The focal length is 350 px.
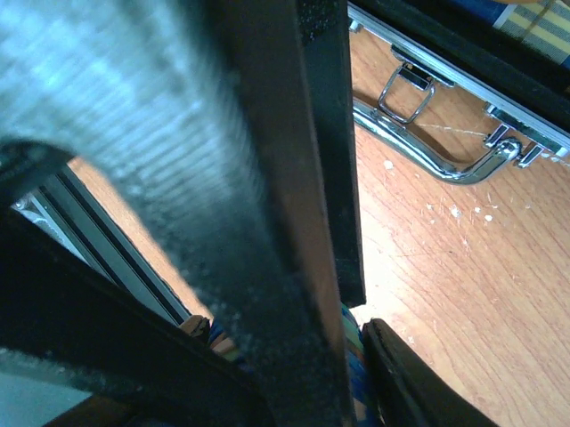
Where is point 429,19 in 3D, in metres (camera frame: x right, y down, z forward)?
(0.052, -0.069, 0.124)

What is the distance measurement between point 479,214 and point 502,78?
0.073m

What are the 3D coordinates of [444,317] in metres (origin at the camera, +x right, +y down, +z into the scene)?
(0.091, 0.060, 0.196)

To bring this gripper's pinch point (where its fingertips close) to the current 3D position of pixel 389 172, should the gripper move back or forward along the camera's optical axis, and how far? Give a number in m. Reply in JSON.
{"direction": "forward", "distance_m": 0.088}

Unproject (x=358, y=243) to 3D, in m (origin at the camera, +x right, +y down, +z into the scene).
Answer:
(0.016, 0.007, 0.078)

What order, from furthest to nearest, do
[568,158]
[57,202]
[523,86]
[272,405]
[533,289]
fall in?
[57,202] → [533,289] → [568,158] → [523,86] → [272,405]

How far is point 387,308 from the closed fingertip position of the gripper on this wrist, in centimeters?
13.0

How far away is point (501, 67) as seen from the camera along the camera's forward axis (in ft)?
0.395

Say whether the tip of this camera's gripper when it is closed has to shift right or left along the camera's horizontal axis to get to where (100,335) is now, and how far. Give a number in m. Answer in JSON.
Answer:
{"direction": "left", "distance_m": 0.025}

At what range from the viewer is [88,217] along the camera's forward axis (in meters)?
0.280

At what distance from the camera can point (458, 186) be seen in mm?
173

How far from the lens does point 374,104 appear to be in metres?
0.174

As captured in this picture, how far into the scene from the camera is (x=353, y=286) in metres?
0.081

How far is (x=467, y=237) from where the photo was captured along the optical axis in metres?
0.179

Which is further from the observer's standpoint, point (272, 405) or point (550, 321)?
point (550, 321)

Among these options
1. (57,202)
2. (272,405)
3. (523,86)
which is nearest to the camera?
(272,405)

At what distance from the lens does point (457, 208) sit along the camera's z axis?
0.176m

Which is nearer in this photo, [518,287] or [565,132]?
[565,132]

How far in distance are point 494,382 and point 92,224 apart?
30.2cm

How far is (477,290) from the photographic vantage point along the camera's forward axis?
0.185 metres

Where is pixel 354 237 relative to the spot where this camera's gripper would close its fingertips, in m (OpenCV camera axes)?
(0.014, -0.027, -0.019)

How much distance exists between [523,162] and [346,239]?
4.05 inches

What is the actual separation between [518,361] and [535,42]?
0.528ft

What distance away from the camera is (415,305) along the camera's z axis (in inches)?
7.89

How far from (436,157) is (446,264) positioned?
61 mm

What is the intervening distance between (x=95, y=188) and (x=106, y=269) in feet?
0.229

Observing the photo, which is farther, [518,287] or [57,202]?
[57,202]
